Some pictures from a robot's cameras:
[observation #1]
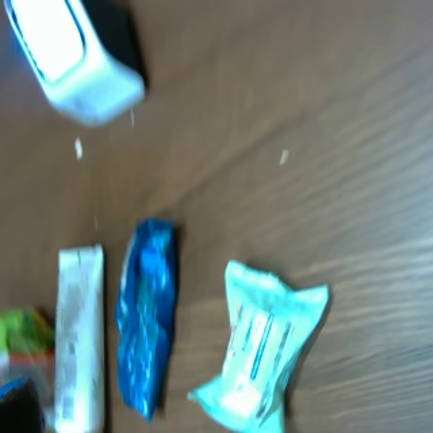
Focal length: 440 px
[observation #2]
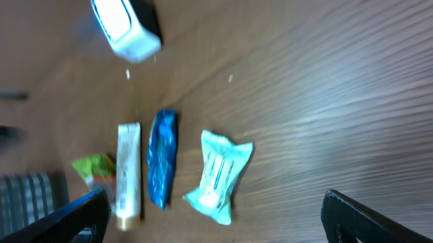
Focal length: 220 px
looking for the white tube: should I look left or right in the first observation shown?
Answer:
left
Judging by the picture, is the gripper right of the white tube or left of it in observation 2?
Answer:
right
